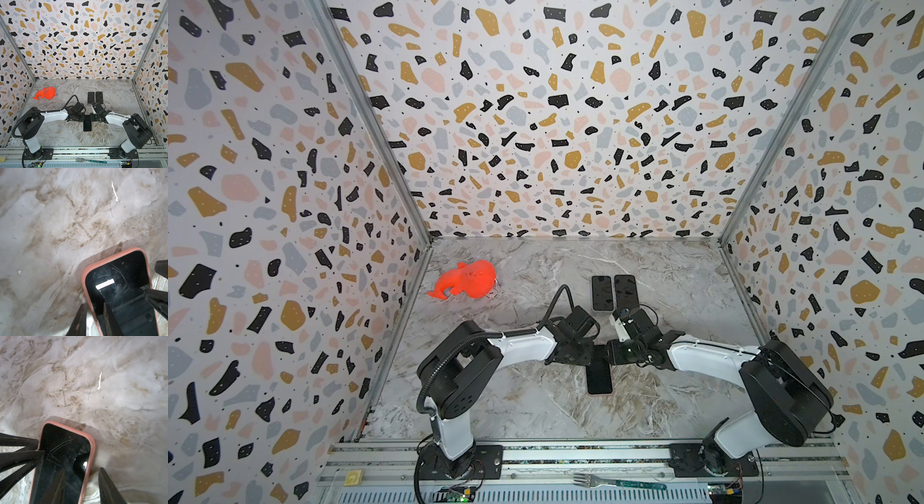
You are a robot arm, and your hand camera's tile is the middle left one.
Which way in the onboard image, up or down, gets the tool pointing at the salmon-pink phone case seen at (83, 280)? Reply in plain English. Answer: Head up to aim at the salmon-pink phone case seen at (83, 280).
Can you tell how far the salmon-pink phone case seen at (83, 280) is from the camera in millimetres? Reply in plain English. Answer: It's roughly 86 mm from the lens.
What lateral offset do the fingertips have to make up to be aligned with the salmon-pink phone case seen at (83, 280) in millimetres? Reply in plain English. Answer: Maybe 10 mm to the left.
